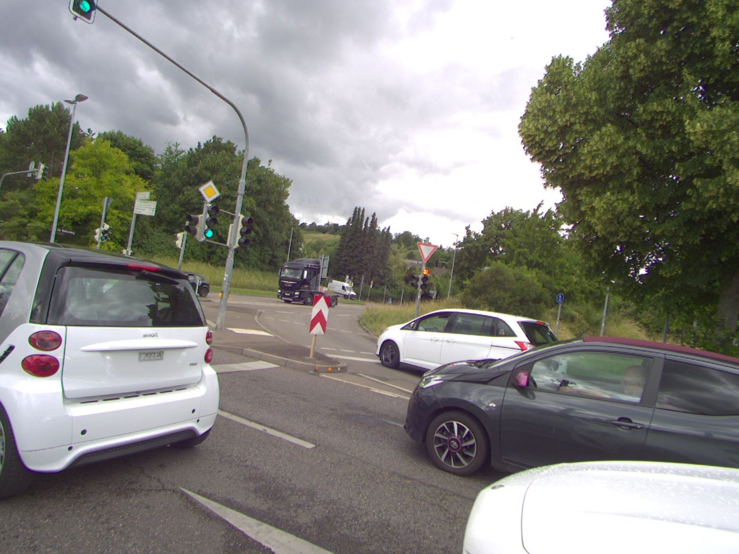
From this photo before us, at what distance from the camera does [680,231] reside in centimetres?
977

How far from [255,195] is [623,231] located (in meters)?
54.3

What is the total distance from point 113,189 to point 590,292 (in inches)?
1786

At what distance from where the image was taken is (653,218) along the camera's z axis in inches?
402

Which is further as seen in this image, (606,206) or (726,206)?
(606,206)

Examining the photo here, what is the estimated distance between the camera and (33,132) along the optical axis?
1810 inches

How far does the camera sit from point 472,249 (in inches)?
1769

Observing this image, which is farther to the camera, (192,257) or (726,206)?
(192,257)

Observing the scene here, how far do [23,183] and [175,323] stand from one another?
55.1 m

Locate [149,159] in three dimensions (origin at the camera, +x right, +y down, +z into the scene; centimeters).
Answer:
(-3100, -1590, 6311)

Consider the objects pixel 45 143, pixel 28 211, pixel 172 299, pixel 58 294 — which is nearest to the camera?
pixel 58 294

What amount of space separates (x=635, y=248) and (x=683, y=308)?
2.60 metres

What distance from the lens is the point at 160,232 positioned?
53064 mm

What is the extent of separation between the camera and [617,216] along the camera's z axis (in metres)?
9.82

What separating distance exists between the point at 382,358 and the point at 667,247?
22.9ft

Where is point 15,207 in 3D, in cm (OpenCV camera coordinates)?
(-3363, -639, 4193)

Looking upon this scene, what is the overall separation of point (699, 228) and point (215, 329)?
10.4 meters

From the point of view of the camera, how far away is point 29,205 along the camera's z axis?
42.6 m

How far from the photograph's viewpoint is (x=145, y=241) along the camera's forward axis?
165 feet

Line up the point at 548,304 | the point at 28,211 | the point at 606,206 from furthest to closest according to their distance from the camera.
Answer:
the point at 28,211 > the point at 548,304 > the point at 606,206

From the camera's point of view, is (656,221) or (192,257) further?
(192,257)

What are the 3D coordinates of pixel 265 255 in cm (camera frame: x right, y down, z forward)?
(-1412, -283, 6112)

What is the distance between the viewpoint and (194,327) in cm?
333
